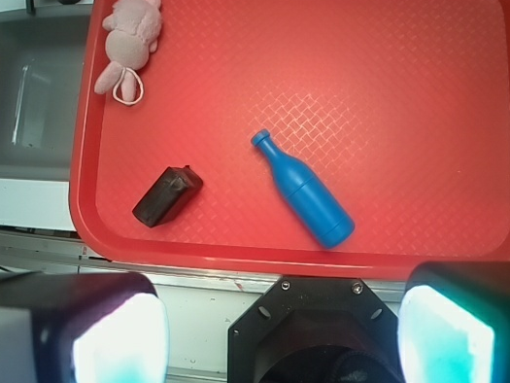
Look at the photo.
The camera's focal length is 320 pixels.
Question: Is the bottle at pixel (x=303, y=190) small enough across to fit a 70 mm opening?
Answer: Yep.

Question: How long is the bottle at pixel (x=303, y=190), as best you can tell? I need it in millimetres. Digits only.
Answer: 118

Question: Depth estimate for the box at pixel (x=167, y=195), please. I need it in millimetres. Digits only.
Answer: 252

